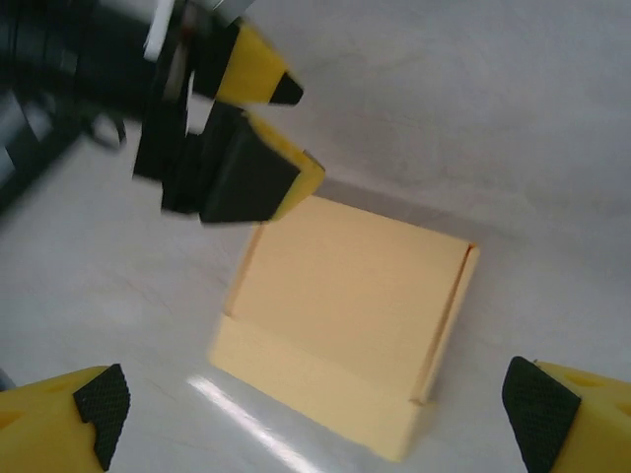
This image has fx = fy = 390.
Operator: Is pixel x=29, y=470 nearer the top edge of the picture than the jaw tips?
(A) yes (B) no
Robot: (B)
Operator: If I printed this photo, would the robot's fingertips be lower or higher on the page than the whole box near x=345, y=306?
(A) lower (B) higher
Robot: (A)
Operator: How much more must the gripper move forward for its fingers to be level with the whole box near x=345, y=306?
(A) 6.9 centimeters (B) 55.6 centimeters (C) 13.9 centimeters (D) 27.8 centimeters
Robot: (C)
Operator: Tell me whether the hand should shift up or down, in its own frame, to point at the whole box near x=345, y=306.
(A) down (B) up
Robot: (A)
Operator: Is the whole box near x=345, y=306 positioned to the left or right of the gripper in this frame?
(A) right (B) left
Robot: (A)
